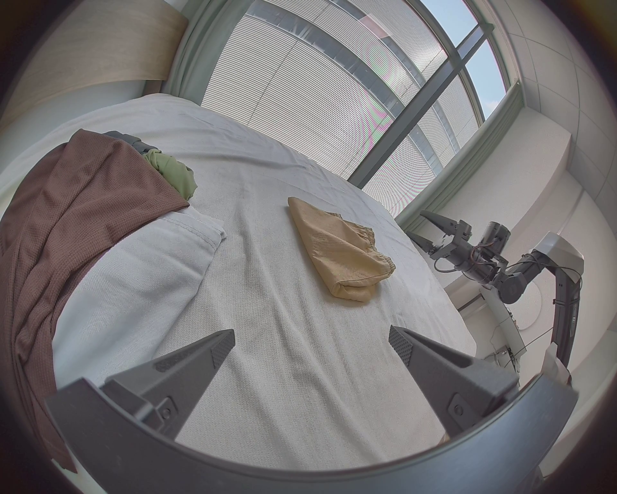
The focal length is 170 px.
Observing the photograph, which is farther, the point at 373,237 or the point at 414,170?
the point at 414,170

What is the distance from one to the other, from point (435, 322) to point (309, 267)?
0.51m

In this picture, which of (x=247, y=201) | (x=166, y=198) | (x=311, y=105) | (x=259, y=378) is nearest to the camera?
(x=259, y=378)

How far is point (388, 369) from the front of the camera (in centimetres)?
24.2

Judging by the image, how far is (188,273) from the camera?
16.0cm

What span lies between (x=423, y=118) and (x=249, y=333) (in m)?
1.79

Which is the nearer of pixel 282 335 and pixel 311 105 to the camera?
pixel 282 335

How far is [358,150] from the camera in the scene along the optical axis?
4.075 feet

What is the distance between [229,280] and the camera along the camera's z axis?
20.4cm

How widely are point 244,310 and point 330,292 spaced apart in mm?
149

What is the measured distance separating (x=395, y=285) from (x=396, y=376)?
277 millimetres

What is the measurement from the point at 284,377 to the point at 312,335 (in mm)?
73

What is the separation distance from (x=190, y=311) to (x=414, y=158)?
1825 millimetres

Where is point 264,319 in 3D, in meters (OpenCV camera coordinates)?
(-0.055, 0.091, 0.198)

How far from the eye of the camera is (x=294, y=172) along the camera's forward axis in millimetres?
623

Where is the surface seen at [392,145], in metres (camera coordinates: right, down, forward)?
(0.692, -0.839, 1.155)

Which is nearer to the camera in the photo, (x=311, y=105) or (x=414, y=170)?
(x=311, y=105)

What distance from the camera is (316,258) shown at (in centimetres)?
30.5

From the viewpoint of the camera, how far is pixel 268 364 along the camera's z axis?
16.2 centimetres

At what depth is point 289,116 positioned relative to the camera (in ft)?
3.11

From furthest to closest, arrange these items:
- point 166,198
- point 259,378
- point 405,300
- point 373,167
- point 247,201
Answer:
point 373,167, point 405,300, point 247,201, point 166,198, point 259,378

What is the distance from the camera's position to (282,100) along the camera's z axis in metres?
0.86

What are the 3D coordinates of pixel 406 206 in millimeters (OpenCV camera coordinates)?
(1097, -454, 1663)
